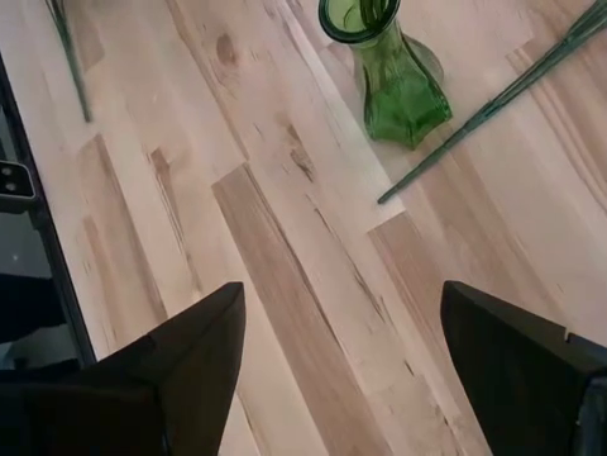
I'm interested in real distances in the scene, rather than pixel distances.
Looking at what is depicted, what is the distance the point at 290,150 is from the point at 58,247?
0.27 metres

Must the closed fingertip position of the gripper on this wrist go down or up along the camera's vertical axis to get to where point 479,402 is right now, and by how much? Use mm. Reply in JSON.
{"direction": "down", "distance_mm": 19}

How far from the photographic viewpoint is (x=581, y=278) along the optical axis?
242 millimetres

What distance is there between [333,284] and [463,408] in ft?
0.39

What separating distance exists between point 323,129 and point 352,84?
0.04 meters

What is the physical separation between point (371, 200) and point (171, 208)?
18.3 cm

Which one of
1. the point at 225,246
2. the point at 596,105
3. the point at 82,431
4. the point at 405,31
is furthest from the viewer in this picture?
the point at 225,246

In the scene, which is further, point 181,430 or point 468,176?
point 468,176

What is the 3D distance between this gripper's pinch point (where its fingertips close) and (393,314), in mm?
188

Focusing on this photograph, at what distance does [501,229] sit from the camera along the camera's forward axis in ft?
0.86

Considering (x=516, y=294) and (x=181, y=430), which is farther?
(x=516, y=294)

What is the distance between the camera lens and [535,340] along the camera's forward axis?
0.07 m

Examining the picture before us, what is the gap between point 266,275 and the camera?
12.85 inches

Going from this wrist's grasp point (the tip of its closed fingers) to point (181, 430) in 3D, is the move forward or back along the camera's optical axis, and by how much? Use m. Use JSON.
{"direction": "back", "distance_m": 0.043}

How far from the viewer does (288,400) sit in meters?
0.31

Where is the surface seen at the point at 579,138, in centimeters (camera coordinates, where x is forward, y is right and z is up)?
(24.8, 17.1, 5.5)

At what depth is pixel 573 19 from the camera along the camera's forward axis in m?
0.26

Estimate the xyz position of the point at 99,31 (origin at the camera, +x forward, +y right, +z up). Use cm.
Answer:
(42.9, -21.5, 20.7)

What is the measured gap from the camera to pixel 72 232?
0.42m

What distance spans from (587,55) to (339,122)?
0.16 metres

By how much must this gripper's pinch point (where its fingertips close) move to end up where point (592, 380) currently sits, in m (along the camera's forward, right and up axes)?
(-0.052, 0.029, -0.003)

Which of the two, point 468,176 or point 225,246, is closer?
point 468,176

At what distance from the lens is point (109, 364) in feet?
0.21

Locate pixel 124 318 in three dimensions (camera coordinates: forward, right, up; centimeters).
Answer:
(38.0, -16.6, -8.4)

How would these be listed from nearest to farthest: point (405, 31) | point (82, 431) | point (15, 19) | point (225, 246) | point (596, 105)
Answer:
1. point (82, 431)
2. point (596, 105)
3. point (405, 31)
4. point (225, 246)
5. point (15, 19)

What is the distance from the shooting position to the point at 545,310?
249 millimetres

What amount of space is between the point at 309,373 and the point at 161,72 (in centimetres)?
30.3
